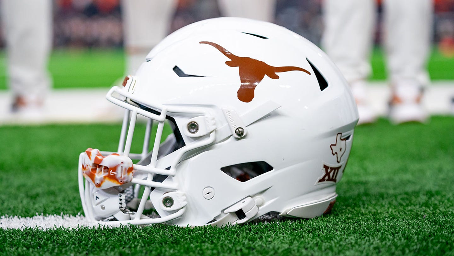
Q: How wide is the white football helmet at column 226, row 131 from the gripper's point of view? A rough figure will do.
A: roughly 256 mm
Q: Tell me how long the white football helmet at column 226, row 131 is, end to end. A rough figure will do.
A: Roughly 361 mm.
Q: Jaw opening for the chin strap buckle at column 238, row 212? A rough figure will do.
A: I'd say 27 mm.
Q: What length does the longhorn logo at column 251, row 71 have? A rough figure will do.
A: My estimate is 146 mm.
Q: The facemask bar at column 152, row 166 and the helmet ear hole at column 247, row 170: distance? A rough figure will do.
A: That's roughly 125 mm.
